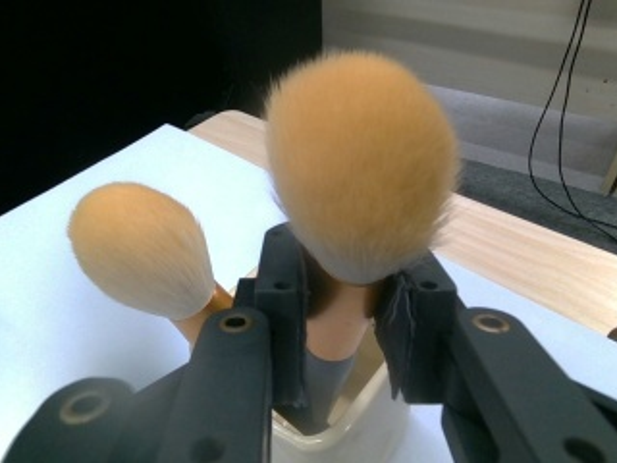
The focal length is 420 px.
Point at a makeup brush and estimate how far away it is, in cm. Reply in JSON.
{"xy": [134, 232], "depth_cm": 13.4}
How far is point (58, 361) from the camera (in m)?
0.31
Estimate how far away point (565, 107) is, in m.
1.22
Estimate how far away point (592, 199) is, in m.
1.32
